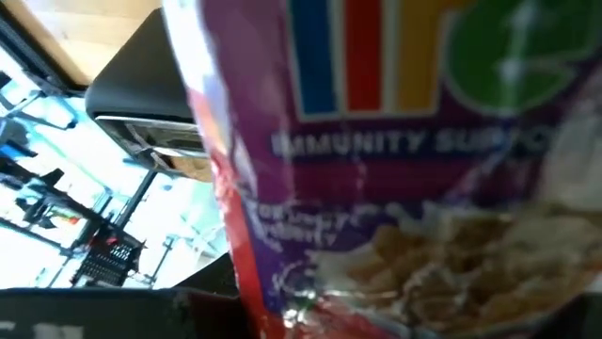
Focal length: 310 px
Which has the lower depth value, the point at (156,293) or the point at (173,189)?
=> point at (156,293)
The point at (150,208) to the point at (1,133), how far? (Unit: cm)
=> 178
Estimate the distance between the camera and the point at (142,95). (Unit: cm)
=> 28
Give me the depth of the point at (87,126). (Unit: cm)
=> 259
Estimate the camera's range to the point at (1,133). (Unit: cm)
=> 202
